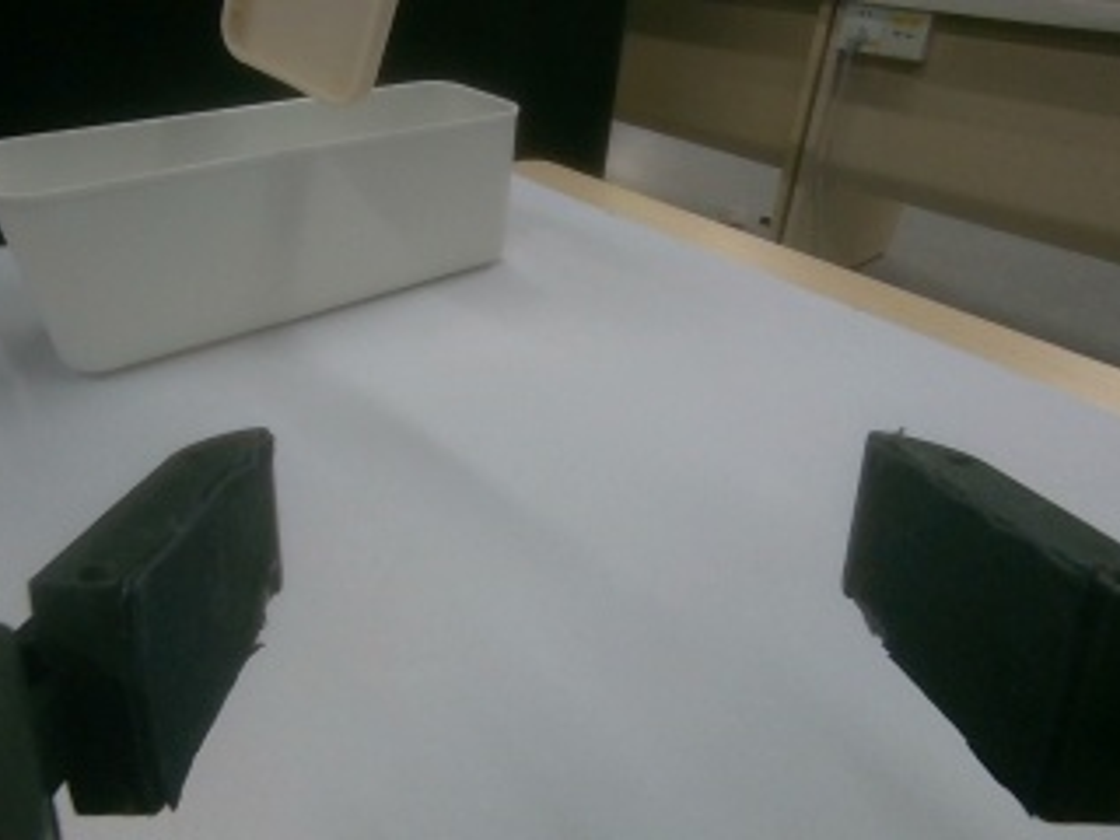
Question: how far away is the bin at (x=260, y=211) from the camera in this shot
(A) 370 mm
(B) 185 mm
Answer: A

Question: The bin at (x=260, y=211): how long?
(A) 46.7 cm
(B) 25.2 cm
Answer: B

